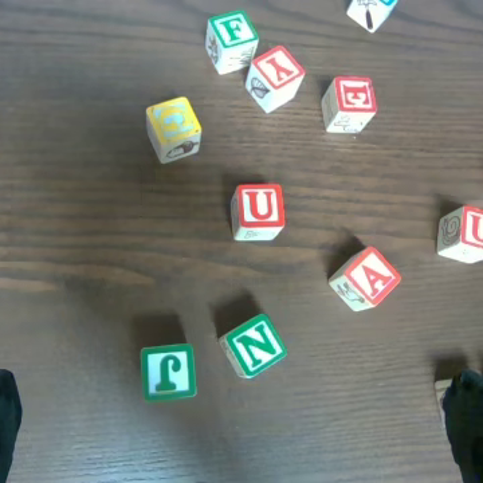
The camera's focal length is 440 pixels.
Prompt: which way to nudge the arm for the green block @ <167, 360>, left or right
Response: Left.

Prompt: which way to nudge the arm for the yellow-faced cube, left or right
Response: Left.

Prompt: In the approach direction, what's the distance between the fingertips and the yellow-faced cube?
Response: Approximately 23.1cm.

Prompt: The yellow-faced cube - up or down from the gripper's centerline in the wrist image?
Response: Up.

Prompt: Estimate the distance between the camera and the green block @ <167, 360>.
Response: Approximately 25.3cm.

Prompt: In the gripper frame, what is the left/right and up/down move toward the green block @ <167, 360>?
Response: Left by 3.5cm, down by 10.0cm.

